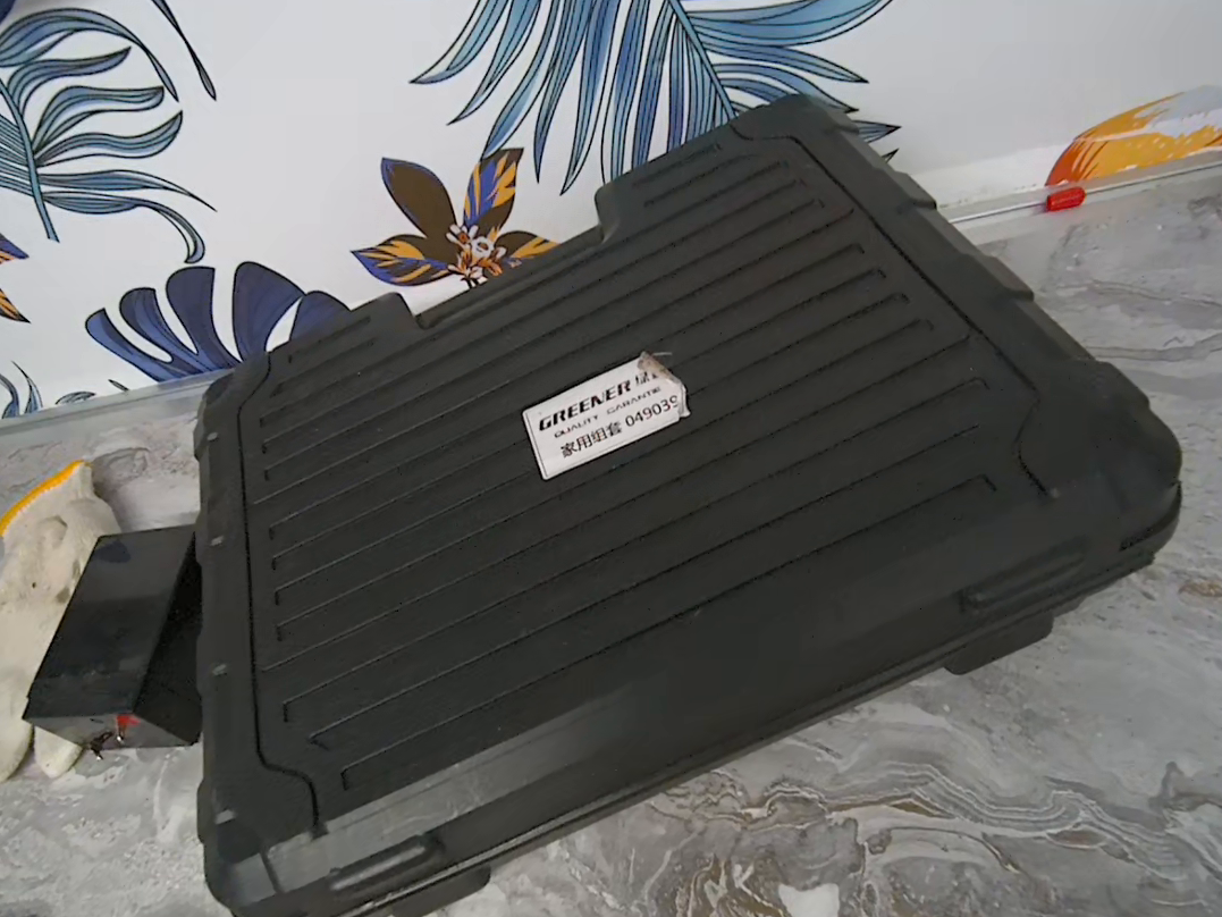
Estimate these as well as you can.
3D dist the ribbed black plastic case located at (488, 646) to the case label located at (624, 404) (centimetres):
11.0
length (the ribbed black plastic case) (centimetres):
34.9
